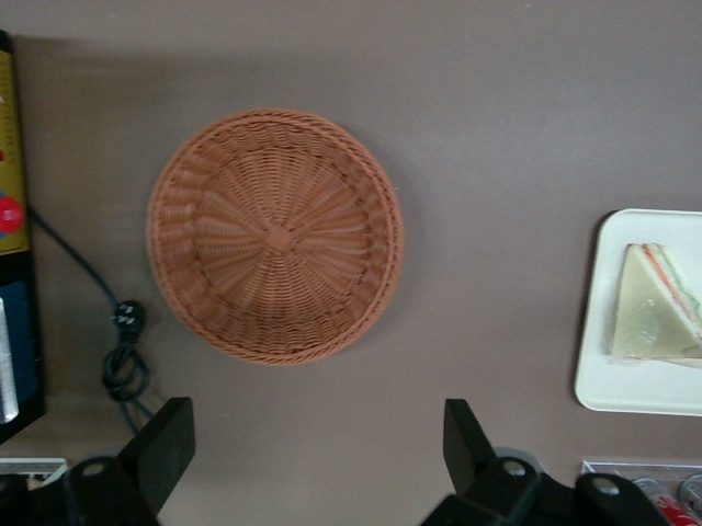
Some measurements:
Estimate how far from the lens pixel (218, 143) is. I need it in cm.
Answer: 47.5cm
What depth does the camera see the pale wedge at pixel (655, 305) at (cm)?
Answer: 53.2cm
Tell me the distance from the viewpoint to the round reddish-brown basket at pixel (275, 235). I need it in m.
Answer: 0.522m
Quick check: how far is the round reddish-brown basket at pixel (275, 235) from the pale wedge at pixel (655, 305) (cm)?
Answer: 48.3cm
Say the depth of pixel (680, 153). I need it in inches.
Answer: 19.7in
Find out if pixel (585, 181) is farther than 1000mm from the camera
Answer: no
